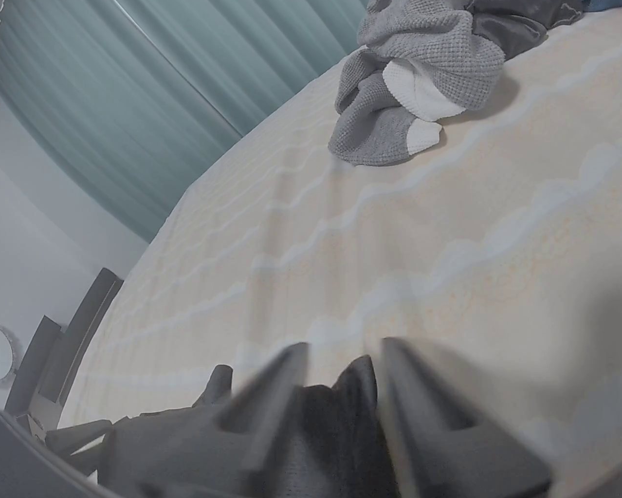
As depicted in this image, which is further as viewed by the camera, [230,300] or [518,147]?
[230,300]

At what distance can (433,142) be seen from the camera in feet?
0.49

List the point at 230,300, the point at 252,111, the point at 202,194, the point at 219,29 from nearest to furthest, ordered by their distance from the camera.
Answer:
1. the point at 230,300
2. the point at 202,194
3. the point at 219,29
4. the point at 252,111

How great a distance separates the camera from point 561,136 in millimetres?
84

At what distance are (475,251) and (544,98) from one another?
0.12 m

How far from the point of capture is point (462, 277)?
3.71 inches

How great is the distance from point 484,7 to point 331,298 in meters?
0.28

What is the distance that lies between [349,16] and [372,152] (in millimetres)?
1268

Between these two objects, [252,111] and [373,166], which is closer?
[373,166]

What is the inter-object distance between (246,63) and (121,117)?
1.01 meters

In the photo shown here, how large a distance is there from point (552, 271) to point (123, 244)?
2.80 meters

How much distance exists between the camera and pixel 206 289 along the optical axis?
27.4 centimetres

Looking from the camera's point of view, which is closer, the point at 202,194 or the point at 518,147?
the point at 518,147

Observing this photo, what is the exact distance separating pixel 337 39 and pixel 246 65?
0.51 meters

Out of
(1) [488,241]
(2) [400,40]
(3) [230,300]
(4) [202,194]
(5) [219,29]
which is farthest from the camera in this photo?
(5) [219,29]

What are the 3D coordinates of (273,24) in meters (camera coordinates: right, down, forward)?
(-0.220, -1.104, 0.963)

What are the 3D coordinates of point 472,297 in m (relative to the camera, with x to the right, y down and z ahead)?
(0.062, 0.021, 0.087)

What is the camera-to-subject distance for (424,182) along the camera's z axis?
0.459 feet

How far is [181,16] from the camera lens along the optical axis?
0.93m

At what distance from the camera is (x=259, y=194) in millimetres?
346

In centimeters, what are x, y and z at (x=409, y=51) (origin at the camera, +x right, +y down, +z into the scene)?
(6.6, -13.6, 13.4)

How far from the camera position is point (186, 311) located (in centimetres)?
28.2

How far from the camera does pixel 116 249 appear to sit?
207.5 cm
